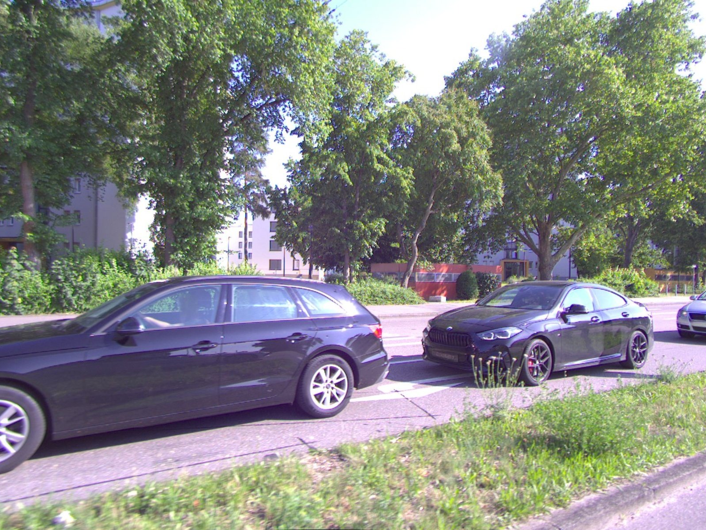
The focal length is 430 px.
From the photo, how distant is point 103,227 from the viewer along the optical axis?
35525 mm

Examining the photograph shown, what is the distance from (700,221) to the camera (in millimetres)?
41910

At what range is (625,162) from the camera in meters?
28.3

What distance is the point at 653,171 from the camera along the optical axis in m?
28.2

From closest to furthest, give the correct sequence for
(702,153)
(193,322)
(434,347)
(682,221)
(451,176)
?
(193,322) < (434,347) < (451,176) < (702,153) < (682,221)

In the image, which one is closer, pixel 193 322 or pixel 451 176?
pixel 193 322

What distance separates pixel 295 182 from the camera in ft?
153

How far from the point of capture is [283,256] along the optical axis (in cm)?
6764

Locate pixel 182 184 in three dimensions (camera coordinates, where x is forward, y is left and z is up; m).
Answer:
(15.59, 6.26, 2.82)

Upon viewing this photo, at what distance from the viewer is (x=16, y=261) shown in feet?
44.6

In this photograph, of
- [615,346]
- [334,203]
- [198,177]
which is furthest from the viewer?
[334,203]

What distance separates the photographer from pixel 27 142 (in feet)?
44.7

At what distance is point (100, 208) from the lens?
35676mm

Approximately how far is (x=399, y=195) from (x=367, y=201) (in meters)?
1.81

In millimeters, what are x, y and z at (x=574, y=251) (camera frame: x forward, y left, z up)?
(42709, -21030, 1202)

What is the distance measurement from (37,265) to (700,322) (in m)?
20.3

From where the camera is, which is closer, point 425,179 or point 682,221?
point 425,179

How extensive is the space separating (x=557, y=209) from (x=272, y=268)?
46346mm

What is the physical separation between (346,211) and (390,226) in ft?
23.0

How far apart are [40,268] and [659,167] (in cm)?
3962

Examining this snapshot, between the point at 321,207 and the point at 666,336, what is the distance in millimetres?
14963

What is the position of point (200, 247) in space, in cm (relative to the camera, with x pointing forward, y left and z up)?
(1755, 630, 71)

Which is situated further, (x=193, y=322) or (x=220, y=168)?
(x=220, y=168)
